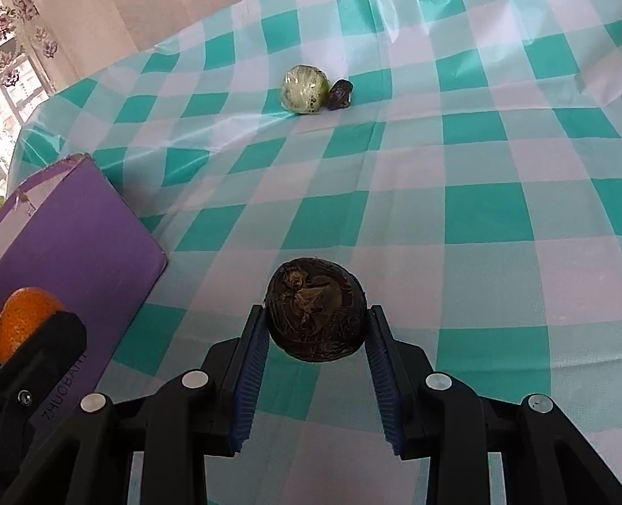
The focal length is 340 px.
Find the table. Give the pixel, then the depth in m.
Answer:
(537, 196), 0.190 m

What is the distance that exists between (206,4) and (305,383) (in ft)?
3.350

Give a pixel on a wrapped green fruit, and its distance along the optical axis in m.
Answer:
[306, 89], 0.374 m

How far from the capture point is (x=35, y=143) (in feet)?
1.095

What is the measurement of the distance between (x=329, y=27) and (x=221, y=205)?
10.90 inches

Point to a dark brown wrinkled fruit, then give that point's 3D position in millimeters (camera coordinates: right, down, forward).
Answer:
(315,308), at (1, 18, 112)

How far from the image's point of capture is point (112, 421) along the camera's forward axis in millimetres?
64

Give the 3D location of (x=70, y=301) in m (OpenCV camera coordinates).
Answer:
(-0.166, 0.037, 0.194)

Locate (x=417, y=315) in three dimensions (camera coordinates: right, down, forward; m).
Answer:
(0.055, 0.033, 0.171)

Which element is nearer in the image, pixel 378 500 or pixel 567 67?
pixel 378 500

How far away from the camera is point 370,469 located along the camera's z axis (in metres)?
0.126

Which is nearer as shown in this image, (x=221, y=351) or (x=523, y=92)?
(x=221, y=351)

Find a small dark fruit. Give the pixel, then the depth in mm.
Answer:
(341, 93), 362 mm

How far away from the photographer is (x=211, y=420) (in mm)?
70

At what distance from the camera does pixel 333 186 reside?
273 mm

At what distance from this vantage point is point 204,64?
18.12 inches

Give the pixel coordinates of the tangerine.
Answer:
(24,318)

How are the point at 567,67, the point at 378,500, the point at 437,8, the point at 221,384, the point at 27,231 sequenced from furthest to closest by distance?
the point at 437,8 > the point at 567,67 > the point at 27,231 > the point at 378,500 > the point at 221,384

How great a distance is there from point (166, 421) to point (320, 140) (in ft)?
1.041

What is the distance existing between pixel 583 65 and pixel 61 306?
1.506 feet

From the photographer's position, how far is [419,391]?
77 mm

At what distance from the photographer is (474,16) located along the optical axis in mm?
296
